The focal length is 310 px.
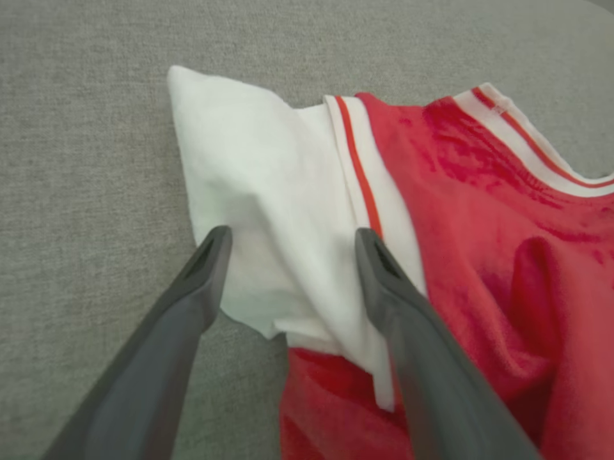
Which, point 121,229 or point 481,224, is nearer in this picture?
point 121,229

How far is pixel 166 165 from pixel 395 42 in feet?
0.52

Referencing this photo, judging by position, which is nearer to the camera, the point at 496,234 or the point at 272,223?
the point at 272,223

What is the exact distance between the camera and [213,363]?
104 mm

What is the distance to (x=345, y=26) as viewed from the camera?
0.18 meters

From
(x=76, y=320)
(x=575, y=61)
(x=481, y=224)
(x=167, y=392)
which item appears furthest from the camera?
(x=575, y=61)

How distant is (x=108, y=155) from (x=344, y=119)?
10.2 centimetres

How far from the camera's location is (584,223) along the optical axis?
0.594ft

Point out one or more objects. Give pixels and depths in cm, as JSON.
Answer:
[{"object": "white sleeve", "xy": [251, 192], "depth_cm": 9.6}]

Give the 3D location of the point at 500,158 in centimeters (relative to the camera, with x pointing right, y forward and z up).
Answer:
(9.9, 16.4, 3.7)

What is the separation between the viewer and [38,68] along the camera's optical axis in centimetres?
11.1

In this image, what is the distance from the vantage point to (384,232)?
0.13 meters

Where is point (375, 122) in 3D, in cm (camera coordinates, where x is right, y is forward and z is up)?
(3.3, 15.1, 5.2)

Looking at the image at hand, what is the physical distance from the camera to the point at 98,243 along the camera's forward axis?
101mm

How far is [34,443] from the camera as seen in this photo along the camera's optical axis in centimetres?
8.2

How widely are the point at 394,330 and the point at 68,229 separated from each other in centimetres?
10.7

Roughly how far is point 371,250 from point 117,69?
127mm

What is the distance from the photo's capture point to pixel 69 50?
11.8 centimetres
